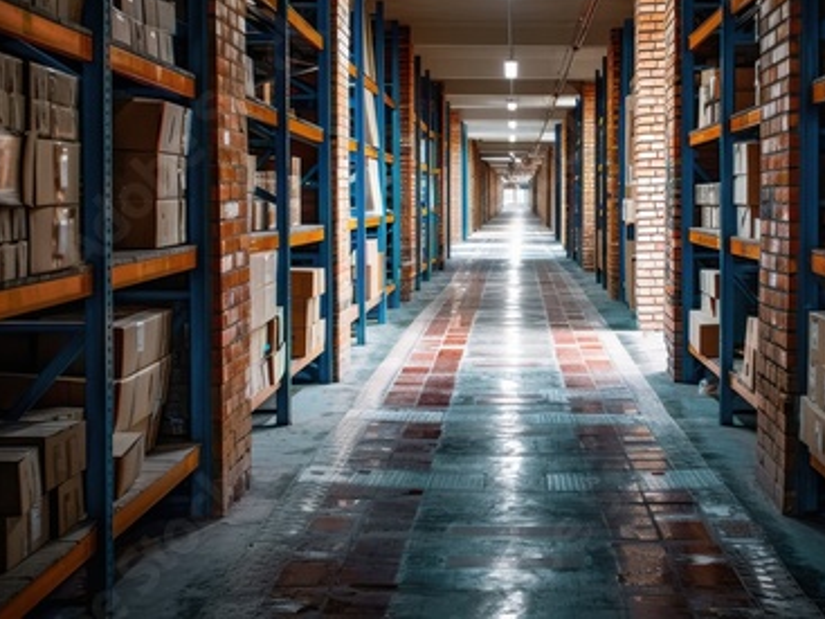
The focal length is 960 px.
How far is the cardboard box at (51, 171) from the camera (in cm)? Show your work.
Edges: (51, 139), (51, 206)
Actual size: about 20.5 cm
Apparent size = 206 - 139 = 67 px
Distance from the camera = focal length * actual size / apparent size = 960 * 20.5 / 67 = 293.7 cm
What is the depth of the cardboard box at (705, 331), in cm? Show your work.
Edges: (704, 311), (704, 356)
Actual size: about 31.5 cm
Apparent size = 356 - 311 = 45 px
Distance from the camera = focal length * actual size / apparent size = 960 * 31.5 / 45 = 672.0 cm
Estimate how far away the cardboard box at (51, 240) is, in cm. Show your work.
Edges: (54, 206), (54, 271)
Actual size: about 20.2 cm
Apparent size = 271 - 206 = 65 px
Distance from the camera = focal length * actual size / apparent size = 960 * 20.2 / 65 = 298.3 cm
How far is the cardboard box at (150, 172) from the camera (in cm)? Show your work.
Edges: (114, 173), (186, 177)
Actual size: about 29.5 cm
Apparent size = sqrt((186 - 114)^2 + (177 - 173)^2) = 72 px
Distance from the camera = focal length * actual size / apparent size = 960 * 29.5 / 72 = 393.3 cm
